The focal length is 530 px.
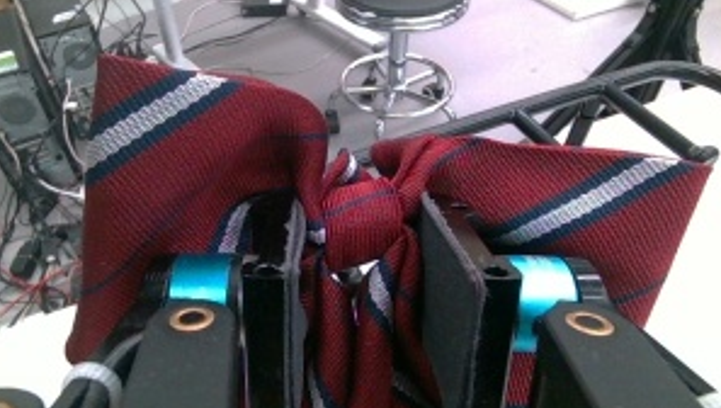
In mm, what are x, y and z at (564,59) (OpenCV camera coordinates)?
(680, -486, 1850)

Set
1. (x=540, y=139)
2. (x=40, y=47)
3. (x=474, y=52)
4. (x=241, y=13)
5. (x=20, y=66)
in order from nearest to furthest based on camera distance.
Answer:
(x=540, y=139)
(x=20, y=66)
(x=40, y=47)
(x=474, y=52)
(x=241, y=13)

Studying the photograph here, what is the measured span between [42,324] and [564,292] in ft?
1.34

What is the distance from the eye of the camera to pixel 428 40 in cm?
193.7

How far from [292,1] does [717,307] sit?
6.390 ft

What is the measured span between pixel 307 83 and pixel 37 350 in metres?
1.47

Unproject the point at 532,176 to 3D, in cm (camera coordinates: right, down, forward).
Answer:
(2.7, -0.4, 8.5)

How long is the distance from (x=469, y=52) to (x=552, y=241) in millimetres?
1905

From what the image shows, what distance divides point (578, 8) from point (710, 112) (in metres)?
1.66

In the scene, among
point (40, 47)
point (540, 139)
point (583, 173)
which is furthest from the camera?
point (40, 47)

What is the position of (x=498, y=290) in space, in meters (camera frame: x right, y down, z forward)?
(0.018, 0.011, 0.070)

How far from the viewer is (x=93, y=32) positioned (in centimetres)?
134.8

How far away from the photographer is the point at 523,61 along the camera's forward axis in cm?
183.4

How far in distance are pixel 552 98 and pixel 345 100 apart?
140.9cm

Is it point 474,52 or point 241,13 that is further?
point 241,13

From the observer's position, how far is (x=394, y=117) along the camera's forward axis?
148.9 cm

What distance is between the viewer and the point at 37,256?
119.0 cm

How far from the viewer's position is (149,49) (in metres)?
1.81

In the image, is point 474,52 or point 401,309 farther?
point 474,52

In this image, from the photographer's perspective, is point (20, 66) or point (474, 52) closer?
point (20, 66)

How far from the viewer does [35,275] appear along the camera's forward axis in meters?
1.16

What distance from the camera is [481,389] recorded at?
2.89 inches

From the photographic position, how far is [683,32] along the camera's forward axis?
1.34m
